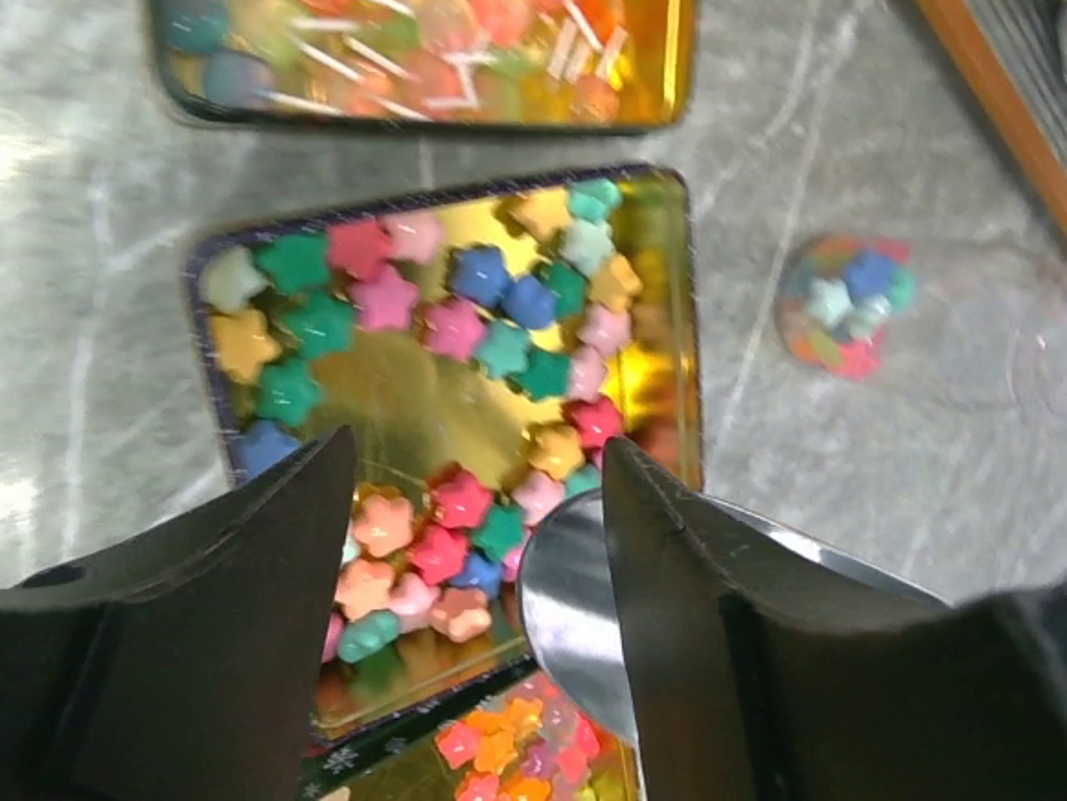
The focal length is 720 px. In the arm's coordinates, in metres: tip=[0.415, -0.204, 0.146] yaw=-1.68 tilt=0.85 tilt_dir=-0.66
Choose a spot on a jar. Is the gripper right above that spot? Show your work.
Jar: pixel (955, 323)
Going straight down, the gripper lands at: (319, 359)
Error right in the picture ≈ 0.266 m
Error up in the picture ≈ 0.005 m
Picture right, in the arm's axes = (cos(yaw), sin(yaw)) = (cos(-1.68), sin(-1.68)) = (-0.109, -0.994)
Picture up, in the arm's axes = (-sin(yaw), cos(yaw)) = (0.994, -0.109)
Move = error right · picture right + error up · picture up = 0.266 · (-0.109, -0.994) + 0.005 · (0.994, -0.109) = (-0.024, -0.265) m
Target = tip + move = (0.415, -0.204) + (-0.024, -0.265) = (0.391, -0.469) m
Length of the move = √((-0.024)² + (-0.265)²) = 0.266 m
Lined up (within 0.02 m)? 0.266 ≥ 0.02, so no
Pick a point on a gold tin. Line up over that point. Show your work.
Gold tin: pixel (420, 409)
Going straight down, the gripper lands at: (319, 359)
Error right in the picture ≈ 0.040 m
Error up in the picture ≈ -0.024 m
Picture right, in the arm's axes = (cos(yaw), sin(yaw)) = (cos(-1.68), sin(-1.68)) = (-0.109, -0.994)
Picture up, in the arm's axes = (-sin(yaw), cos(yaw)) = (0.994, -0.109)
Move = error right · picture right + error up · picture up = 0.040 · (-0.109, -0.994) + (-0.024) · (0.994, -0.109) = (-0.028, -0.037) m
Target = tip + move = (0.415, -0.204) + (-0.028, -0.037) = (0.387, -0.241) m
Length of the move = √((-0.028)² + (-0.037)²) = 0.046 m
Lined up before moving (within 0.02 m)? 0.046 ≥ 0.02, so no
